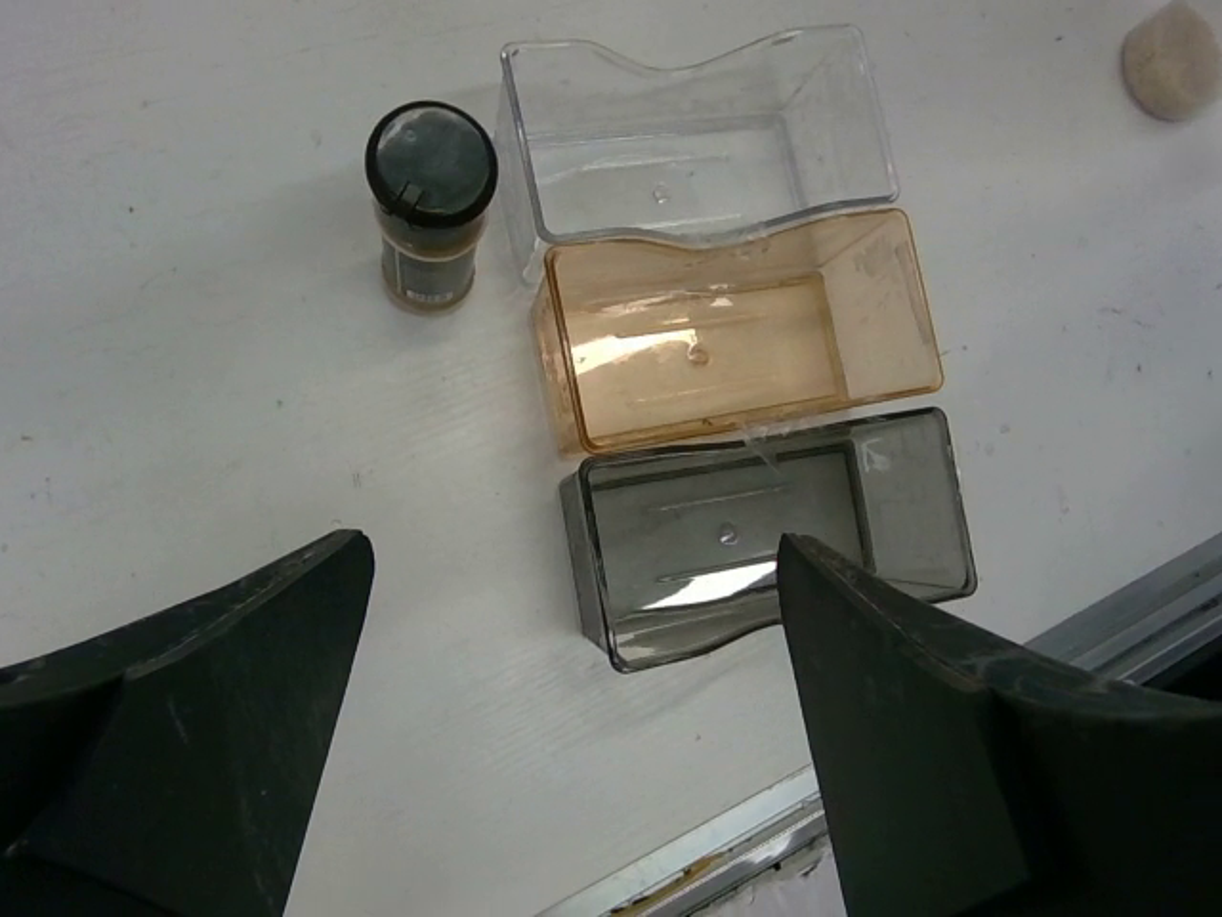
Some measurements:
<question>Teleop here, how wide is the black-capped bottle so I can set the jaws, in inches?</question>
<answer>Side to side, the width of the black-capped bottle is about 1.4 in.</answer>
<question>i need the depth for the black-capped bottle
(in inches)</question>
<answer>Along the camera's viewing axis, the black-capped bottle is 9.3 in out.</answer>
